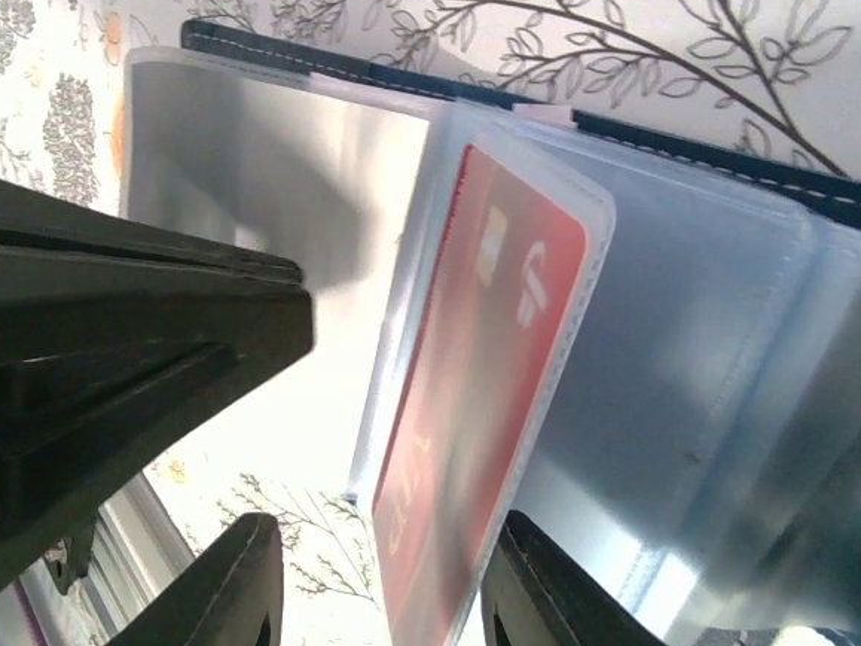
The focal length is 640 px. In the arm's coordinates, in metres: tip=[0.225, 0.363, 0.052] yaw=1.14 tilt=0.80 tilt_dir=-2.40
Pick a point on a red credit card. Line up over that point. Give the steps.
Red credit card: at (512, 244)
Going straight down, the gripper lands at: (435, 520)
Gap right in the picture ≈ 0.012 m
Gap up in the picture ≈ 0.044 m
Picture right, in the arm's axes = (cos(yaw), sin(yaw)) = (cos(1.14), sin(1.14)) = (0.418, 0.909)
Picture up, in the arm's axes = (-sin(yaw), cos(yaw)) = (-0.909, 0.418)
Move = gap right · picture right + gap up · picture up = 0.012 · (0.418, 0.909) + 0.044 · (-0.909, 0.418) = (-0.035, 0.029) m
Goal = tip + move = (0.225, 0.363) + (-0.035, 0.029) = (0.190, 0.392) m
Distance to move = √((-0.035)² + 0.029²) = 0.045 m
Lined up before the move (within 0.02 m)? 0.045 ≥ 0.02, so no
